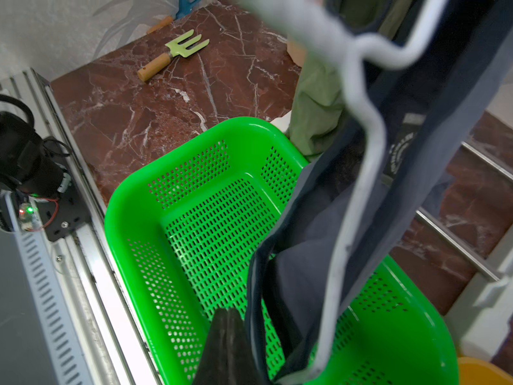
Operator: Is the gripper going to be short of the green basket @ <194, 210> even after moving 420mm in the direction it points? (Y/N)
Robot: N
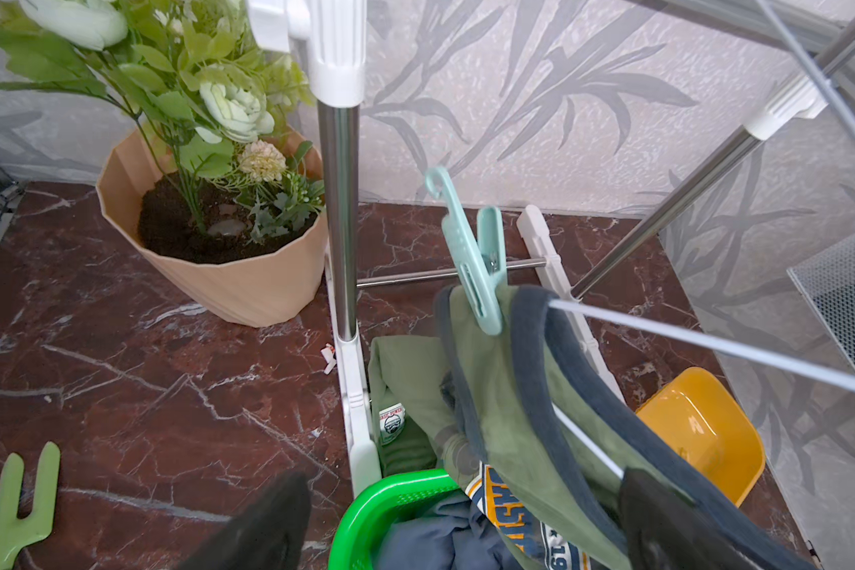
Operator: Is the gripper going to be short of the pale green clothespin @ <480, 260> even after moving 150mm in the direction it points? (Y/N)
Robot: N
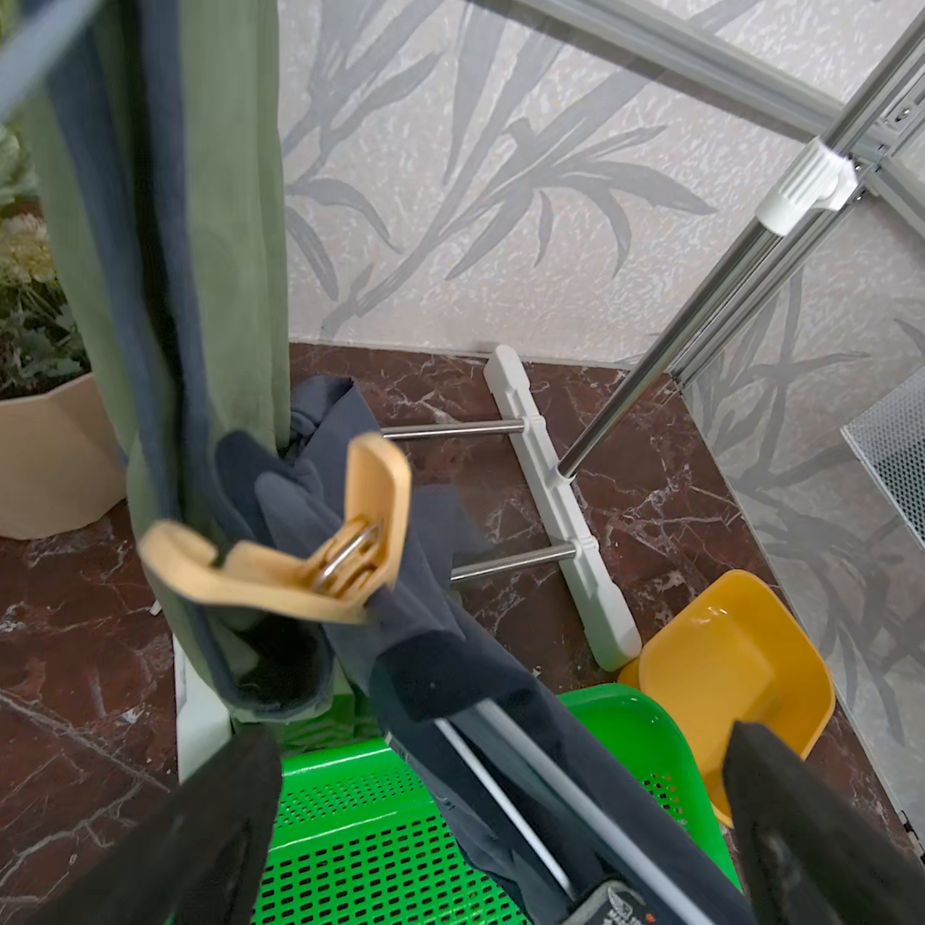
Operator: Is the gripper going to be short of the basket @ <367, 859> even after moving 120mm in the direction it points? (Y/N)
Robot: Y
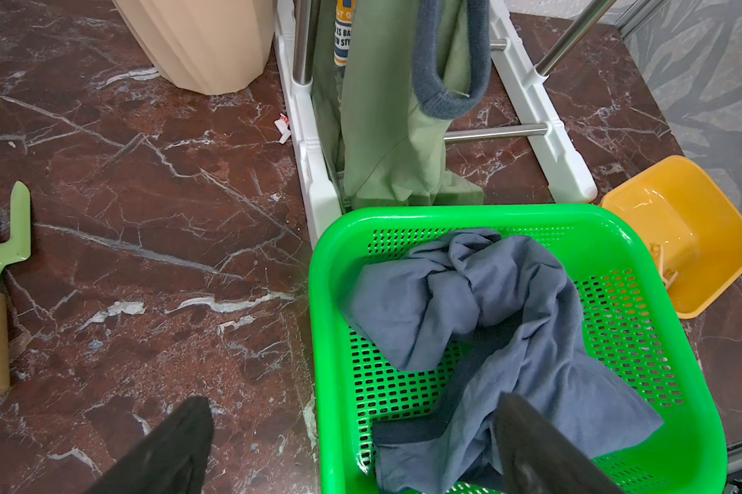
Operator: Is the gripper going to be short of the green basket @ <670, 471> even after moving 60mm in the direction it points? (Y/N)
Robot: Y
